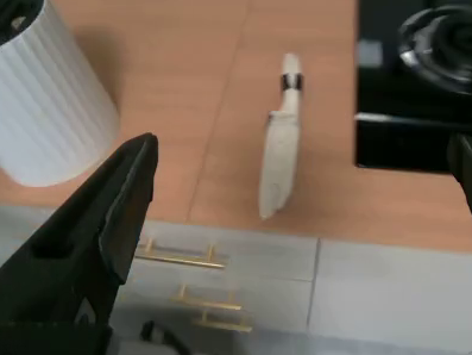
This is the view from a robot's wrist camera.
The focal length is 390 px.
What would you say the width of the knife is, in millimeters? Roughly is fine. Just the number. 41
What distance is the holder from the camera at, in millimeters? Roughly is fine. Just the number. 367
